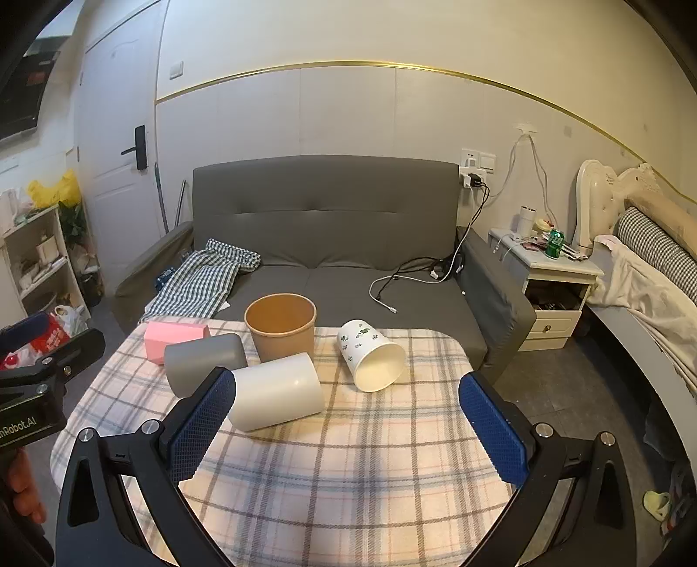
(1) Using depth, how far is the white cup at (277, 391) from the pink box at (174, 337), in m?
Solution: approximately 0.186 metres
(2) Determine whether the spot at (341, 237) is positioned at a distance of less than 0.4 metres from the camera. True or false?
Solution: false
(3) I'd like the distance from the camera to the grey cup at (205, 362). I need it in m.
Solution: approximately 0.278 metres
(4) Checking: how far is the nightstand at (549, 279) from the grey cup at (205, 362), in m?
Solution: approximately 1.123 metres
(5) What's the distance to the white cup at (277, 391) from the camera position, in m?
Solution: approximately 0.253 metres
